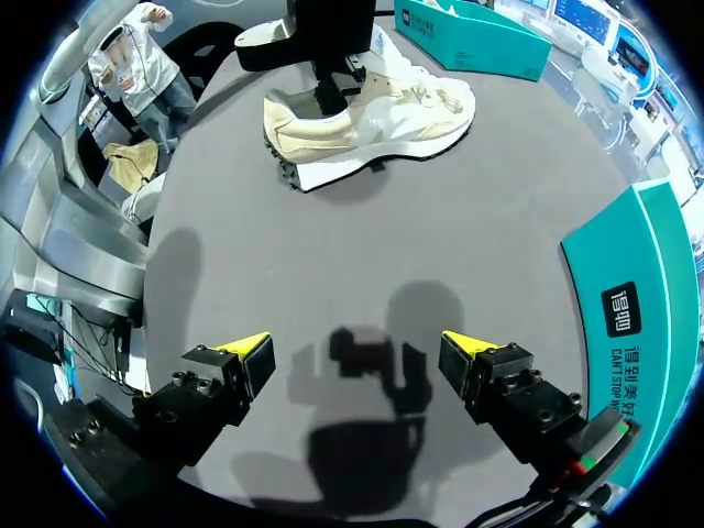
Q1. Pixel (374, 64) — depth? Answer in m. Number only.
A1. 0.176

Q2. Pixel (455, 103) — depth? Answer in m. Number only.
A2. 0.232

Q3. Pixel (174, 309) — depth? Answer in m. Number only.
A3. 0.239

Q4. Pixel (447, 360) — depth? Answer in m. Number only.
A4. 0.097

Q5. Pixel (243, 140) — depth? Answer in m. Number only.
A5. 0.328

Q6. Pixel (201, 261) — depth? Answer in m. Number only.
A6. 0.258

